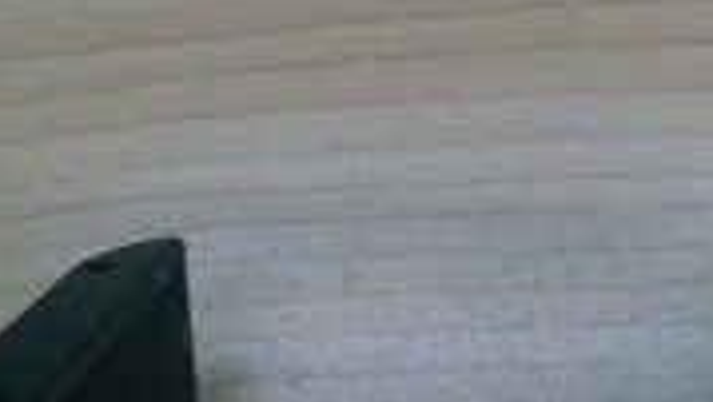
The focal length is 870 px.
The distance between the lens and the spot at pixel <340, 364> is 10.6 cm.
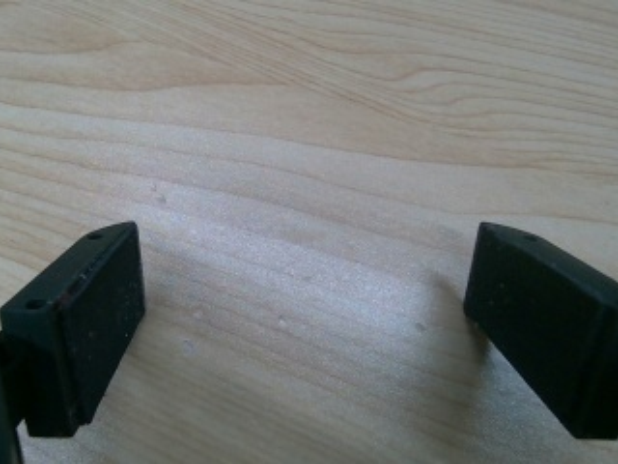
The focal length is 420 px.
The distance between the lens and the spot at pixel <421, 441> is 9.3 cm.
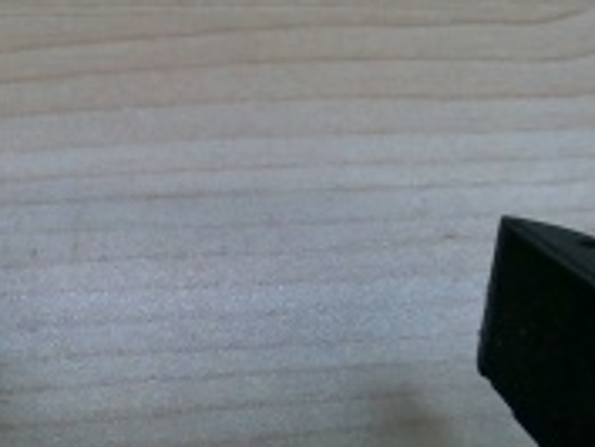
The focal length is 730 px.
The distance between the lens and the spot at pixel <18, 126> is 12.4 cm.
